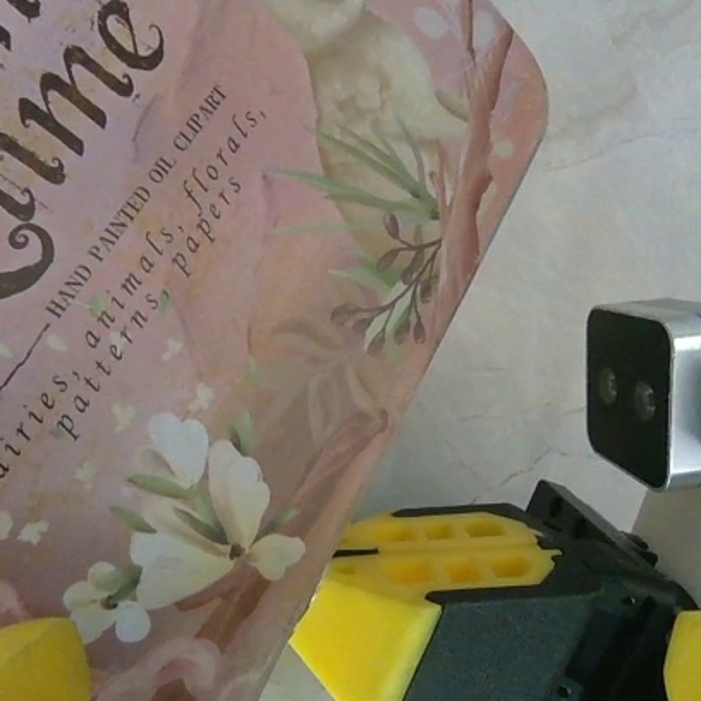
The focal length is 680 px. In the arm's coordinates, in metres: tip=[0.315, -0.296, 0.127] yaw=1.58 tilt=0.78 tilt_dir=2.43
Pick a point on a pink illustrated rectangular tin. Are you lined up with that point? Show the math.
Pink illustrated rectangular tin: at (86, 325)
Going straight down, the gripper lands at: (297, 619)
Gap right in the image ~ -0.035 m
Gap up in the image ~ 0.045 m
Image right, in the arm's axes = (cos(yaw), sin(yaw)) = (cos(1.58), sin(1.58)) = (-0.009, 1.000)
Image up, in the arm's axes = (-sin(yaw), cos(yaw)) = (-1.000, -0.009)
Move = gap right * image right + gap up * image up = -0.035 * (-0.009, 1.000) + 0.045 * (-1.000, -0.009) = (-0.045, -0.035) m
New position = tip + move = (0.315, -0.296) + (-0.045, -0.035) = (0.270, -0.331) m
Distance to move = sqrt((-0.045)**2 + (-0.035)**2) = 0.057 m
Lined up (within 0.02 m)? 0.057 >= 0.02, so no
